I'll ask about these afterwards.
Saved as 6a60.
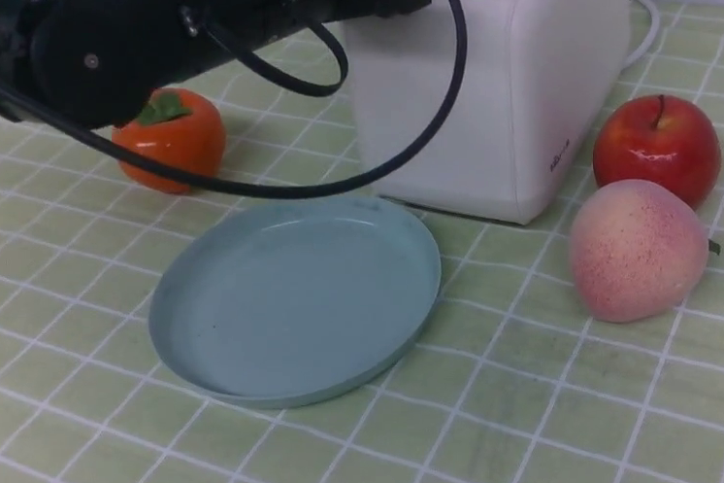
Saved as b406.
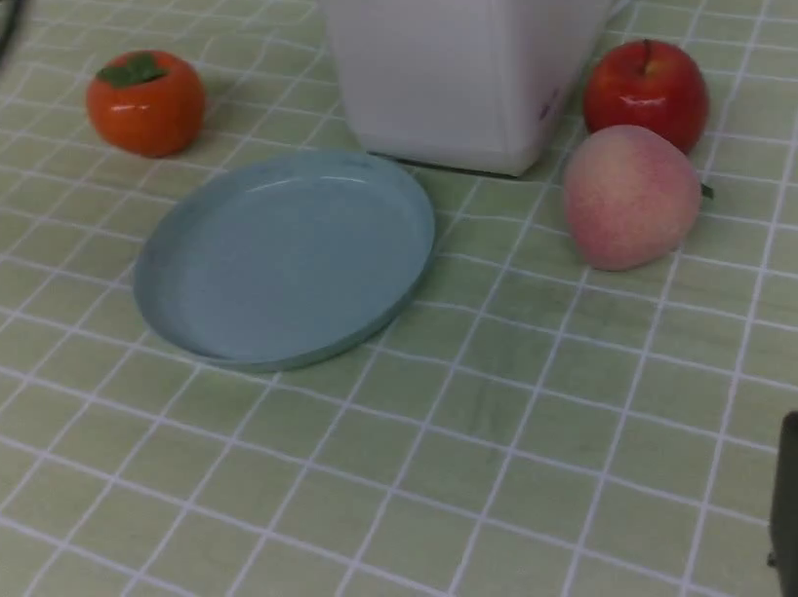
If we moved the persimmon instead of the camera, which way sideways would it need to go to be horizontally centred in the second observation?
Right.
